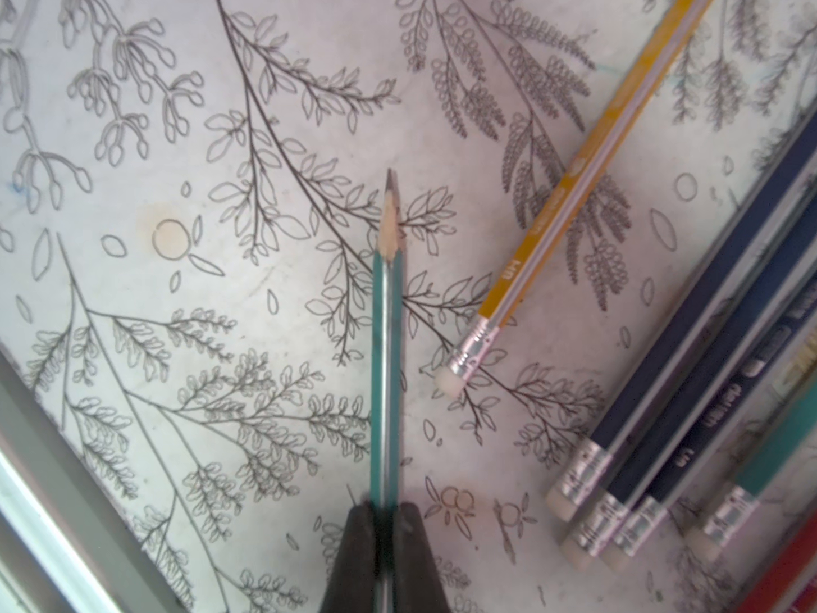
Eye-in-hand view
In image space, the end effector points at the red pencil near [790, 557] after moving down.
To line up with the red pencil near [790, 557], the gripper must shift right.
